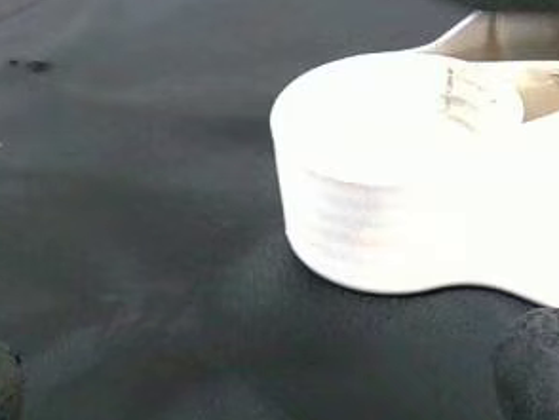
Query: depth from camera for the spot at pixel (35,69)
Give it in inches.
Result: 11.7 in
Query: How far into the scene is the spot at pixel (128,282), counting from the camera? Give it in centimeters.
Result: 19.7 cm
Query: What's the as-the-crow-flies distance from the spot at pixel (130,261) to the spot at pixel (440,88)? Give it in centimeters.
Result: 8.9 cm
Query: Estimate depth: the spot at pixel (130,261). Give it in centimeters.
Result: 20.4 cm
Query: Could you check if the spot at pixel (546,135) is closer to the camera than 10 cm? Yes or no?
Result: No
